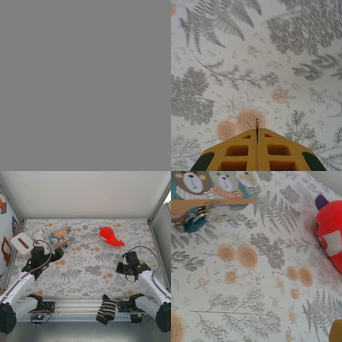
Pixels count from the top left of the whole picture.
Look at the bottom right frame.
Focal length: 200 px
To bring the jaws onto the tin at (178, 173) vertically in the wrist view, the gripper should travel six centimetres up.
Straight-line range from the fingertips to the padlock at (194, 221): nineteen centimetres.
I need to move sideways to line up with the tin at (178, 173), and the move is six centimetres to the left.
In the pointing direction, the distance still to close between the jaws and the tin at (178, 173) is sixteen centimetres.
